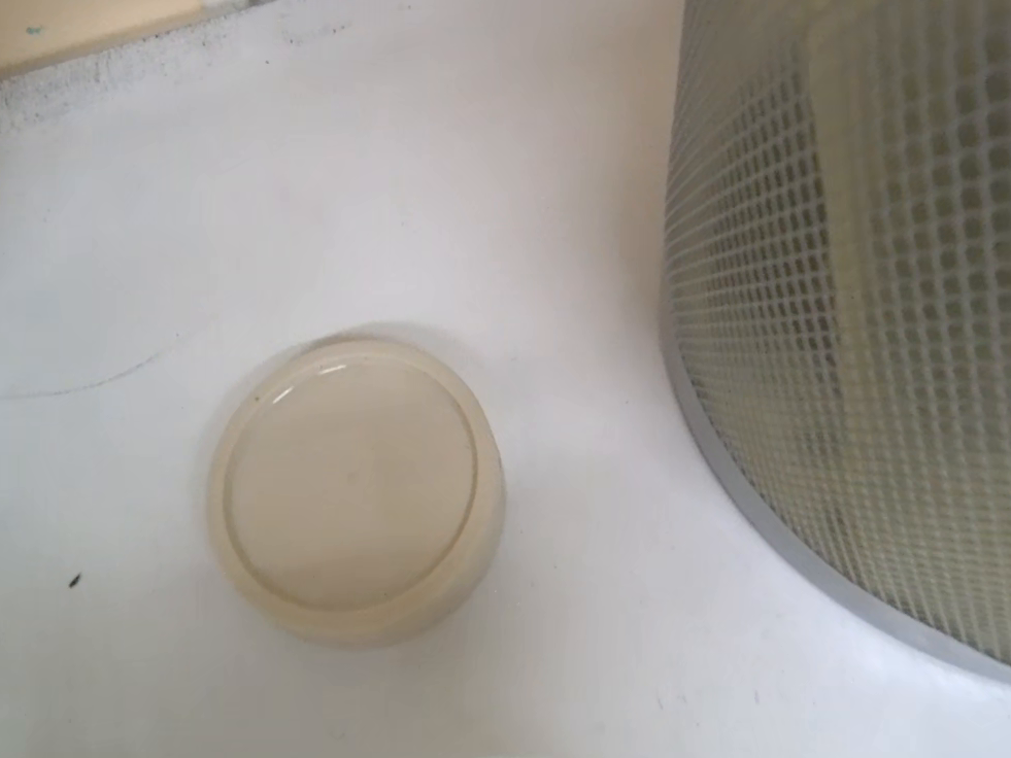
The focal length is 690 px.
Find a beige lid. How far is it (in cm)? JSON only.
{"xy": [359, 494], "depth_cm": 20.1}
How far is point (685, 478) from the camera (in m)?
0.200
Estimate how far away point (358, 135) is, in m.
0.255
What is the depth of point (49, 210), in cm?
24.9
